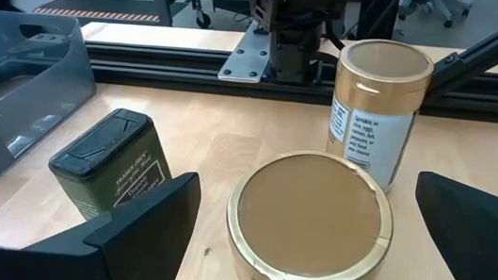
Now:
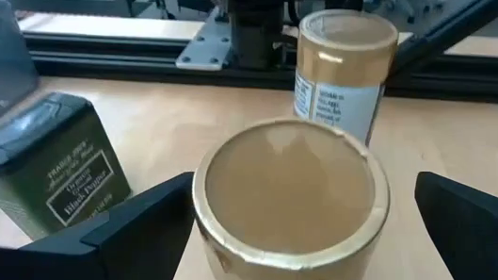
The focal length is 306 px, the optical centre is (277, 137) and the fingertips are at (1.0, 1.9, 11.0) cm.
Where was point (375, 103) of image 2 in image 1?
[407, 130]
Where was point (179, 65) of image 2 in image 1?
[221, 77]
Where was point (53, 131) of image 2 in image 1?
[122, 145]
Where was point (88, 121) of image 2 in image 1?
[149, 135]
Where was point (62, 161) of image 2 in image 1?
[127, 170]
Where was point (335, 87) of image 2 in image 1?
[370, 114]
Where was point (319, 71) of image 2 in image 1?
[356, 98]
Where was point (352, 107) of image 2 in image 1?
[385, 133]
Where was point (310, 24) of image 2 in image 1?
[349, 54]
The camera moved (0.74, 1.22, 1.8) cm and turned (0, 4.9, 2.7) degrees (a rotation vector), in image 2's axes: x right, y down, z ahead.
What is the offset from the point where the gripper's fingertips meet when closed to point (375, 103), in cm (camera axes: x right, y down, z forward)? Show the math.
In image 1: (407, 130)
Lens distortion: small
With the camera's turn undone = (407, 130) rotated by (0, -4.9, -2.7) degrees = (377, 125)
Disparity in y = 125 - 103 = 22 px
Pixels from centre = 125 - 137 = -12 px
Depth = (focal length * move down - pixels from centre * move ahead) / disparity = (306 * 1.22 - (-12) * 1.8) / 22 = (373.32 - (-21.6)) / 22 = 394.92 / 22 = 18.0 cm
Right of the camera = (x - centre x) * depth / focal length = (375 - 277) * 18.0 / 306 = 5.8 cm
Down from the camera = (y - centre y) * depth / focal length = (103 - 137) * 18.0 / 306 = -2.0 cm
Offset = (right, down, depth) - fingertips = (5.8, -2.0, 18.0) - (1.0, 1.9, 11.0) = (4.8, -3.9, 7.0) cm
Between the fingers? no
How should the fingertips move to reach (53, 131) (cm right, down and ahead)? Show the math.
In image 1: (122, 145)
Lens distortion: small
With the camera's turn undone = (122, 145) rotated by (0, -4.9, -2.7) degrees = (88, 154)
Disparity in x = 88 - 53 = 35 px
Pixels from centre = 88 - 277 = -189 px
Depth = (focal length * move right - pixels from centre * move ahead) / disparity = (306 * 0.74 - (-189) * 1.8) / 35 = (226.44 - (-340.2)) / 35 = 566.64 / 35 = 16.2 cm
Right of the camera = (x - centre x) * depth / focal length = (53 - 277) * 16.2 / 306 = -11.9 cm
Down from the camera = (y - centre y) * depth / focal length = (131 - 137) * 16.2 / 306 = -0.3 cm
Offset = (right, down, depth) - fingertips = (-11.9, -0.3, 16.2) - (1.0, 1.9, 11.0) = (-12.9, -2.2, 5.2) cm
Between the fingers? no
